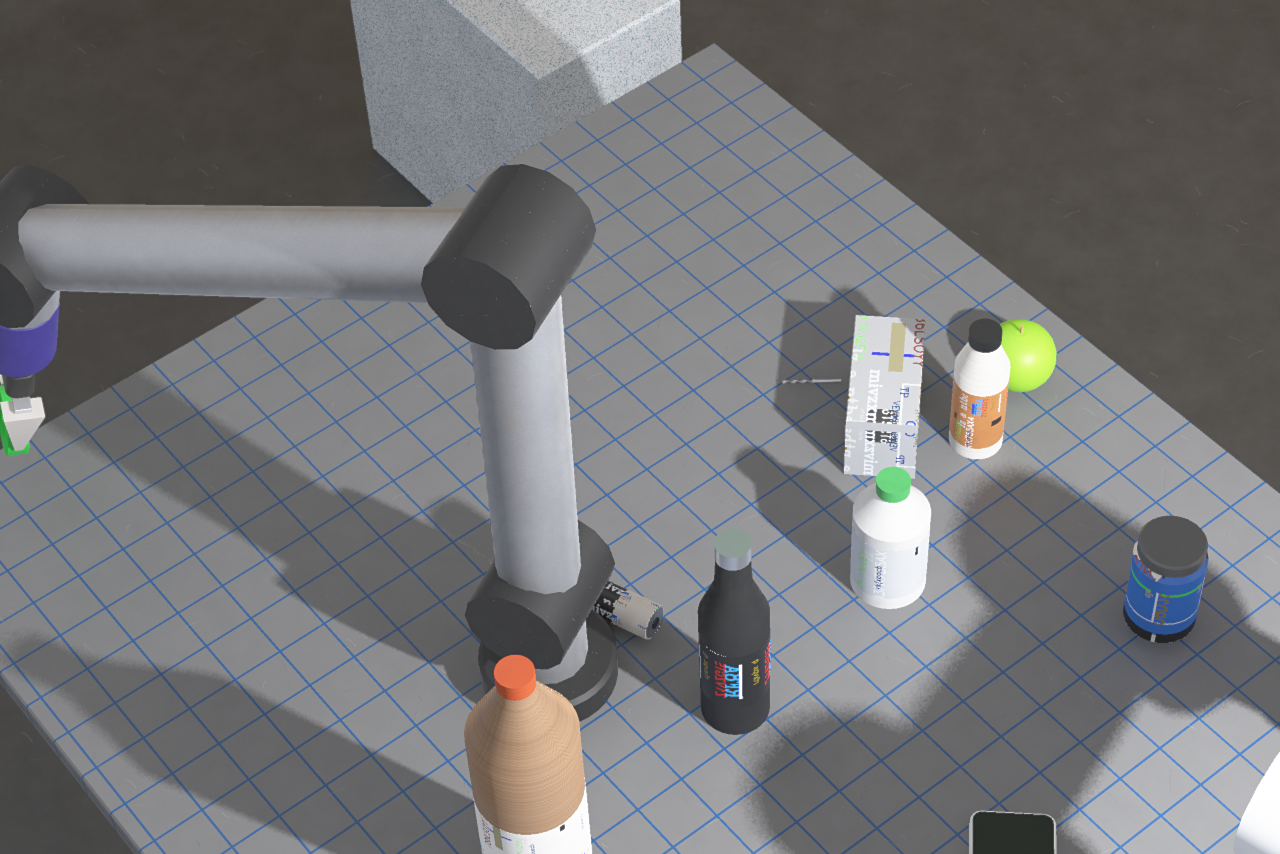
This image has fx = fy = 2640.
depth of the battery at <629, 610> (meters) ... 2.32
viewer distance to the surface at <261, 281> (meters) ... 2.00
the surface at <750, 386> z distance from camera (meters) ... 2.52
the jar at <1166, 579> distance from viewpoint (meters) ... 2.24
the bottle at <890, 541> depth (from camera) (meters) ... 2.27
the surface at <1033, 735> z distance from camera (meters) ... 2.26
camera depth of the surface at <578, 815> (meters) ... 2.05
